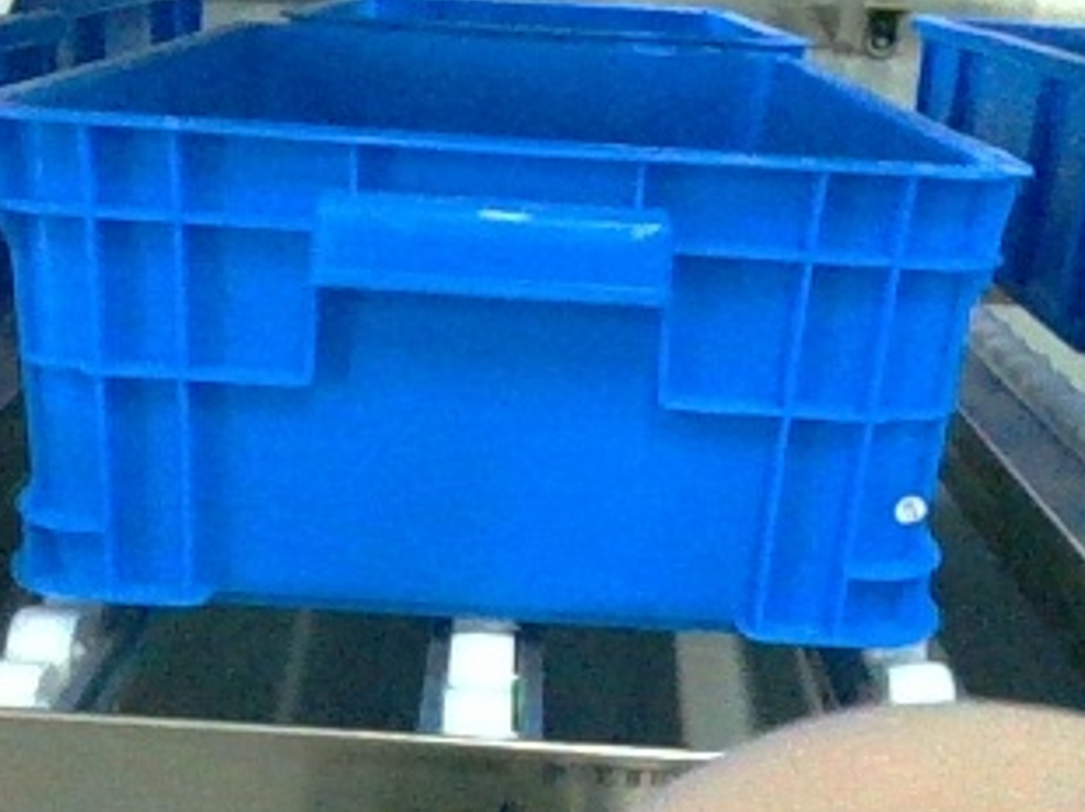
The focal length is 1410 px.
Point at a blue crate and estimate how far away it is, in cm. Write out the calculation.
Position in the image: (400, 327)
Edge pixels: (18, 300), (961, 356)
Size in pixels = √((961 - 18)² + (356 - 300)²) = 945 px
True size ≈ 29.1 cm
Distance = focal length · true size / size in pixels = 1410 · 29.1 / 945 = 43.4 cm
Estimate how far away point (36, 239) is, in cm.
41.7
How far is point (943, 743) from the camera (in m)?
0.092
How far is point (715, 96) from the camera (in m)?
0.786
